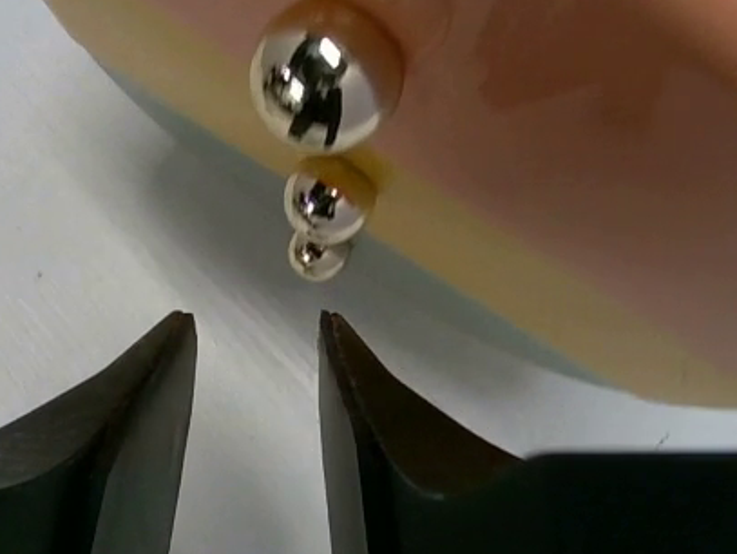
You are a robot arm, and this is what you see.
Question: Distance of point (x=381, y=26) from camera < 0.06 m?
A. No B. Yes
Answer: A

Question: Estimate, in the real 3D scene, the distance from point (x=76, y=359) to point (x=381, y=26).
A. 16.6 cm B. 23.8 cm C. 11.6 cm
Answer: B

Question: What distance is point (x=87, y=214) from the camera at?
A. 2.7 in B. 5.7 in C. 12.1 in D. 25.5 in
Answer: C

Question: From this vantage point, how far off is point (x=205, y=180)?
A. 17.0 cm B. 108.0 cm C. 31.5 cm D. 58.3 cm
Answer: C

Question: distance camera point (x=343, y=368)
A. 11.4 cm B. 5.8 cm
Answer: A

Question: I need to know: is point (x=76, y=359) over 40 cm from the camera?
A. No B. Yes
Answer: A

